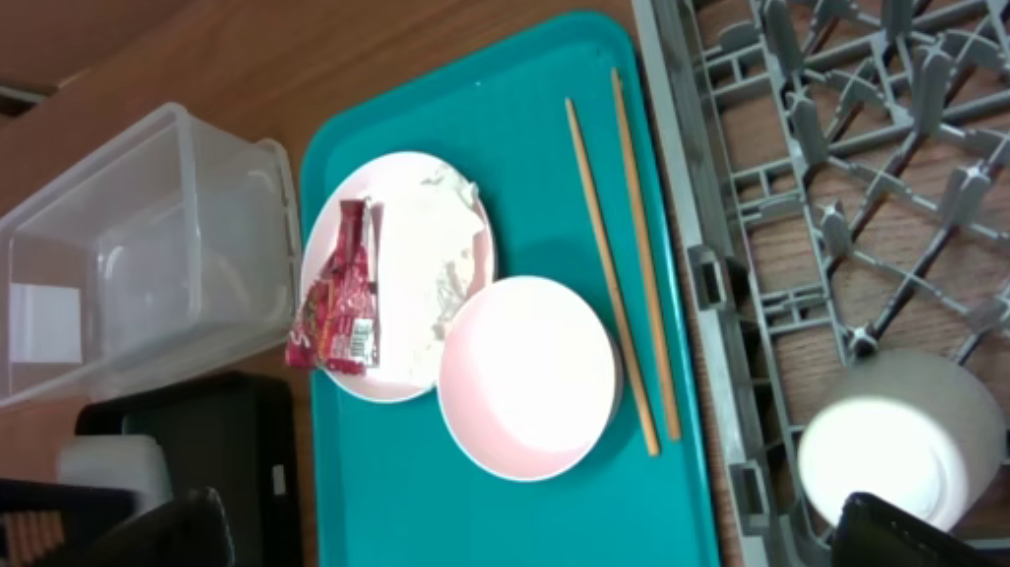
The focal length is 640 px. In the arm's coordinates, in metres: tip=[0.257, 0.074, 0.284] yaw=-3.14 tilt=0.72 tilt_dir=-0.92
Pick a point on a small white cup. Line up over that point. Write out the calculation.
Small white cup: at (902, 441)
Where the gripper would land: (750, 428)
Offset right in the picture ≈ 0.055 m
Offset up in the picture ≈ -0.001 m
Picture right, in the arm's axes = (cos(yaw), sin(yaw)) = (cos(-3.14), sin(-3.14)) = (-1.000, -0.002)
Picture up, in the arm's axes = (-sin(yaw), cos(yaw)) = (0.002, -1.000)
Move = offset right × picture right + offset up × picture up = 0.055 × (-1.000, -0.002) + (-0.001) × (0.002, -1.000) = (-0.055, 0.001) m
Target = tip + move = (0.257, 0.074) + (-0.055, 0.001) = (0.202, 0.075) m
Distance to move = √((-0.055)² + 0.001²) = 0.055 m
Lined up to begin with (within 0.02 m)? 0.055 ≥ 0.02, so no
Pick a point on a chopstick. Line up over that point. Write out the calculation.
Chopstick: at (579, 146)
Where the gripper would land: (750, 428)
Offset right in the picture ≈ -0.117 m
Offset up in the picture ≈ 0.171 m
Picture right, in the arm's axes = (cos(yaw), sin(yaw)) = (cos(-3.14), sin(-3.14)) = (-1.000, -0.002)
Picture up, in the arm's axes = (-sin(yaw), cos(yaw)) = (0.002, -1.000)
Move = offset right × picture right + offset up × picture up = -0.117 × (-1.000, -0.002) + 0.171 × (0.002, -1.000) = (0.117, -0.171) m
Target = tip + move = (0.257, 0.074) + (0.117, -0.171) = (0.374, -0.097) m
Distance to move = √(0.117² + (-0.171)²) = 0.207 m
Lined up to begin with (within 0.02 m)? 0.207 ≥ 0.02, so no
